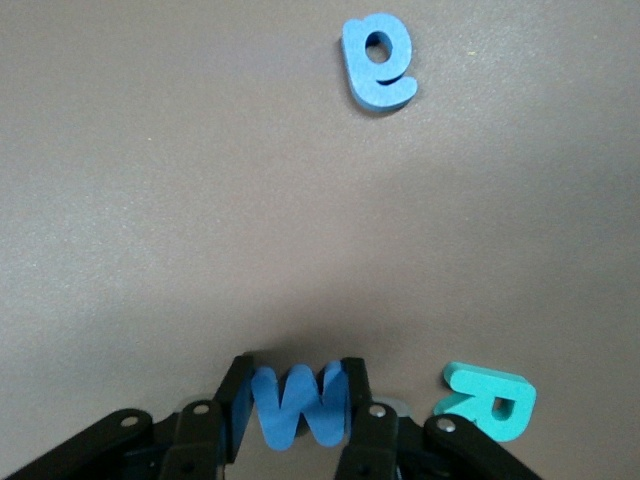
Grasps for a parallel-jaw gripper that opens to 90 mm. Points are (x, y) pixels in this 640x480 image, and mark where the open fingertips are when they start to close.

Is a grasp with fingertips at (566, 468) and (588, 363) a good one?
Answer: No

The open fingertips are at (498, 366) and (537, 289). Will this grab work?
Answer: No

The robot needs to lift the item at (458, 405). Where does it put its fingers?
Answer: [[463, 460], [506, 332]]

